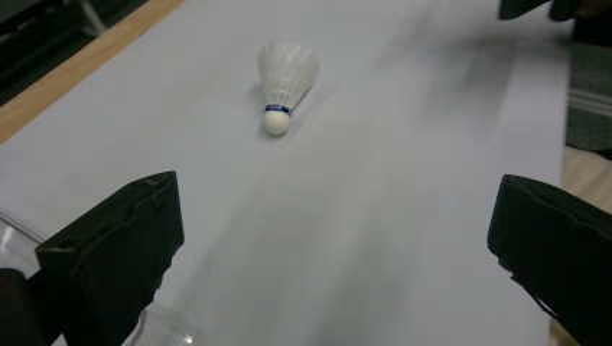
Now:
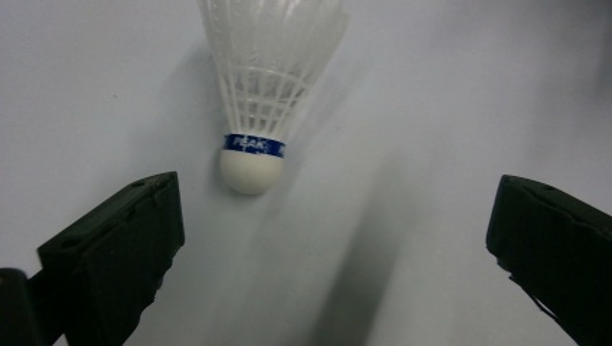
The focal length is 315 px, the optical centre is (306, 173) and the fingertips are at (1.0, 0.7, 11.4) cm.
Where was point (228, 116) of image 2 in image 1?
[267, 99]
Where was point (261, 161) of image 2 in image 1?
[279, 114]
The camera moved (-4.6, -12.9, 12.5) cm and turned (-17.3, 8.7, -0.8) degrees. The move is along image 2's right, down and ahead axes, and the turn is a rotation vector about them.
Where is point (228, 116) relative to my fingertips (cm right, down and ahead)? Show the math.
Same point in image 1: (267, 99)
Lens distortion: small
Without the rotation = (267, 99) rotated by (17.3, -8.7, 0.8) degrees = (210, -19)
Parallax in y = -19 - 116 = -135 px
Pixels from centre = -19 - 173 = -192 px
Depth = (focal length · move down - pixels from centre · move ahead) / parallax = (315 · (-12.9) - (-192) · 12.5) / (-135) = (-4063.5 - (-2400)) / (-135) = -1663.5 / (-135) = 12.3 cm
Right of the camera = (x - centre x) · depth / focal length = (228 - 306) · 12.3 / 315 = -3.0 cm
Down from the camera = (y - centre y) · depth / focal length = (116 - 173) · 12.3 / 315 = -2.2 cm
From the fingertips = (right, down, depth) - fingertips = (-3.0, -2.2, 12.3) - (1.0, 0.7, 11.4) = (-4.0, -2.9, 0.9) cm
Between the fingers? no
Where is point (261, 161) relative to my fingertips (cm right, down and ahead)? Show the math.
Same point in image 1: (279, 114)
Lens distortion: small
Without the rotation = (279, 114) rotated by (17.3, -8.7, 0.8) degrees = (225, 2)
Parallax in y = 2 - 161 = -159 px
Pixels from centre = 2 - 173 = -171 px
Depth = (focal length · move down - pixels from centre · move ahead) / parallax = (315 · (-12.9) - (-171) · 12.5) / (-159) = (-4063.5 - (-2137.5)) / (-159) = -1926 / (-159) = 12.1 cm
Right of the camera = (x - centre x) · depth / focal length = (261 - 306) · 12.1 / 315 = -1.7 cm
Down from the camera = (y - centre y) · depth / focal length = (161 - 173) · 12.1 / 315 = -0.5 cm
From the fingertips = (right, down, depth) - fingertips = (-1.7, -0.5, 12.1) - (1.0, 0.7, 11.4) = (-2.7, -1.2, 0.7) cm
Between the fingers? maybe
